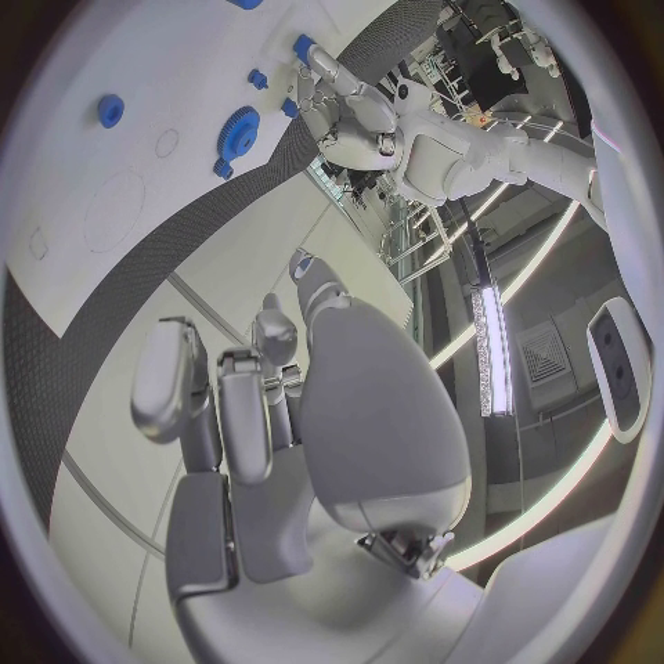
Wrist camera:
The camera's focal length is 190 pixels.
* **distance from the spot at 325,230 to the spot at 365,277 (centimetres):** 44.4
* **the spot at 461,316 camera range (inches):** 90.7
